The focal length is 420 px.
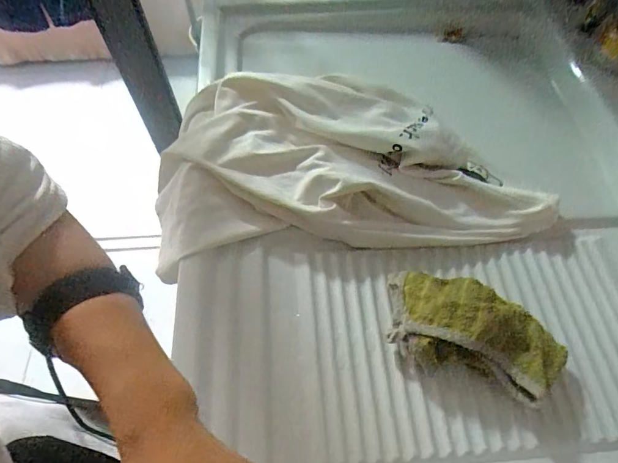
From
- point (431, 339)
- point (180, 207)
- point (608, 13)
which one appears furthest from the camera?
point (608, 13)

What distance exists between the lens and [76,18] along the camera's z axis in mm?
1695

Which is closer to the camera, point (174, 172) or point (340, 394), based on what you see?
point (340, 394)

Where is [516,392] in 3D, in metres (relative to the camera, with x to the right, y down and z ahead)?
(0.177, 0.137, 0.351)

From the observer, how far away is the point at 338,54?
0.698m

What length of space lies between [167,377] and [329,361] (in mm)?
163

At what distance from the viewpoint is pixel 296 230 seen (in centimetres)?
43.7

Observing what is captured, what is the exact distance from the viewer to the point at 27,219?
0.867ft

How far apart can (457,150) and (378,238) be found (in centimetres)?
13.6

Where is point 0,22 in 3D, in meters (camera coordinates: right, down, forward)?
(-1.258, -0.857, 1.735)

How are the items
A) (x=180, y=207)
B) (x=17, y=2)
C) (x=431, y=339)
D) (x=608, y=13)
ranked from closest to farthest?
(x=431, y=339)
(x=180, y=207)
(x=608, y=13)
(x=17, y=2)

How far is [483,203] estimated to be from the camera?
44.2 centimetres

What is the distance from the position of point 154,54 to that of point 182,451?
2.426 feet

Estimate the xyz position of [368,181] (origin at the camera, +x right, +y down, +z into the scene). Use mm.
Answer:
(61, -50, 419)

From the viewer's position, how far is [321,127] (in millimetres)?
462

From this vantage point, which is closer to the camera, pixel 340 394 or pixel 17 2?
pixel 340 394

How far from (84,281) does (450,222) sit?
0.338 m

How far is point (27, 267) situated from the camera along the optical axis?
0.264m

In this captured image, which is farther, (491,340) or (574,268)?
(574,268)

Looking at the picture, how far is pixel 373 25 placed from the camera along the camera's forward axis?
0.605 meters

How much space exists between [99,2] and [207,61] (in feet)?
0.621

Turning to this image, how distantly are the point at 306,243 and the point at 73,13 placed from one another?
179.0cm

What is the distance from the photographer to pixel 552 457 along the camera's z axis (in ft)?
1.144
